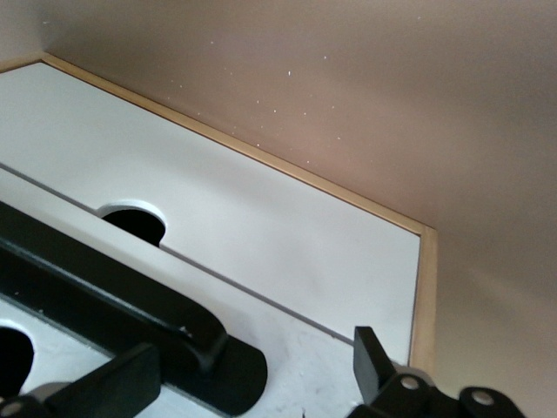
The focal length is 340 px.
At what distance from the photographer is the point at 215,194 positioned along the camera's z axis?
0.680 feet

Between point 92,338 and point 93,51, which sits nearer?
point 92,338

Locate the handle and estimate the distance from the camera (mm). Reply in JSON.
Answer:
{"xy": [130, 326], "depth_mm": 126}

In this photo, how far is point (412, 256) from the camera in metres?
0.21

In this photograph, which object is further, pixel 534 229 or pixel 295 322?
pixel 534 229

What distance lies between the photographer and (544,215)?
0.20 metres

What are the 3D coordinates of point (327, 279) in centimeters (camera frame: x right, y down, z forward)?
(2.6, 3.8, 18.4)

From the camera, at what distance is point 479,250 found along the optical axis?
0.756 ft

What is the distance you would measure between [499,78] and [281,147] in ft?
0.44

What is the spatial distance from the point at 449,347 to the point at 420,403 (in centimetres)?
24.5

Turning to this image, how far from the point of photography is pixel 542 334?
25.5 centimetres

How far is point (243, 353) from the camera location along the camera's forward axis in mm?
139

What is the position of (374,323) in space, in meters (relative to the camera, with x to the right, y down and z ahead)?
(0.048, 0.058, 0.171)

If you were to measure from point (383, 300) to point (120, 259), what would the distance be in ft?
0.45

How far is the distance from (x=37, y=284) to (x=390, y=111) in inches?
7.65

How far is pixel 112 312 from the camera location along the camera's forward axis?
126 millimetres

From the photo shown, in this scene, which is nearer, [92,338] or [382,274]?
[92,338]

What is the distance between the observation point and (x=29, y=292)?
134mm
